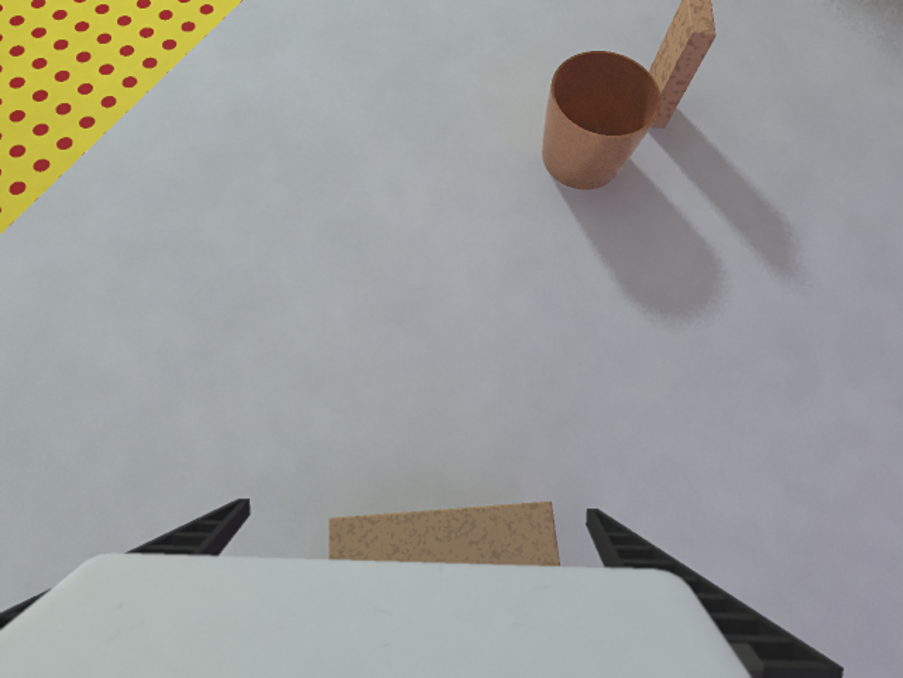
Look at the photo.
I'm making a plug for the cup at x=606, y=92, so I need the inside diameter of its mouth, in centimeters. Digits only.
6.0
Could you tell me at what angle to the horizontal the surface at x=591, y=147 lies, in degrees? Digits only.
87
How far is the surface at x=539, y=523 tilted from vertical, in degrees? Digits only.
90
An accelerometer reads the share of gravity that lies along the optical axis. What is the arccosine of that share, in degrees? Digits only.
21
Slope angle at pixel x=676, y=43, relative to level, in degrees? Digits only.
90
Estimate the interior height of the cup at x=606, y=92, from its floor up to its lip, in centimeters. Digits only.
5.3
